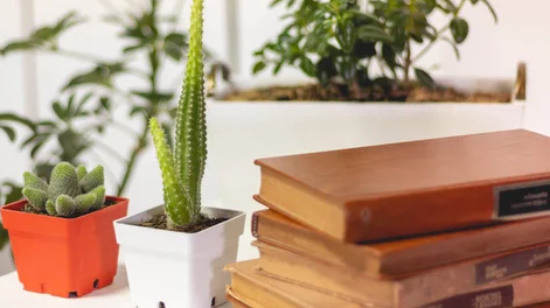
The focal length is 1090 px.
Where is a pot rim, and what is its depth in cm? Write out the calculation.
Location: (161, 208)
Endpoints: (113, 222), (244, 216)
Size in the image = sqrt((244 - 113)^2 + (222 - 216)^2) = 131 px
Actual size ≈ 7.6 cm
Distance from the camera = focal length * actual size / size in the image = 1090 * 7.6 / 131 = 63.2 cm
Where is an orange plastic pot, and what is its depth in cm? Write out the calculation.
Location: (64, 249)
Endpoints: (12, 247), (118, 250)
Size in the image = sqrt((118 - 12)^2 + (250 - 247)^2) = 106 px
Actual size ≈ 6.5 cm
Distance from the camera = focal length * actual size / size in the image = 1090 * 6.5 / 106 = 66.8 cm
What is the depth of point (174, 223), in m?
0.63
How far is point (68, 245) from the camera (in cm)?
65.5
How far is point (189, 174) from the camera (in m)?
0.62
